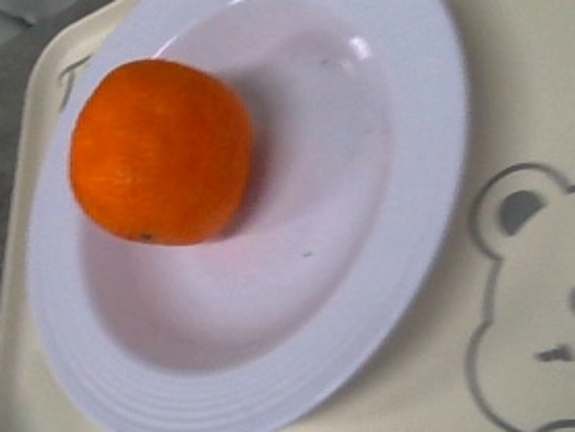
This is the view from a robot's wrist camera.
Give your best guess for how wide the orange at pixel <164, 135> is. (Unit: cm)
~7.0 centimeters
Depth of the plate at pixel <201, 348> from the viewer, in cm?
~34.0 centimeters
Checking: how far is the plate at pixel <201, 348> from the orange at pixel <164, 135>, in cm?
~9.0 centimeters
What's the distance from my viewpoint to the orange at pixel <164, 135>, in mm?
~310 millimeters
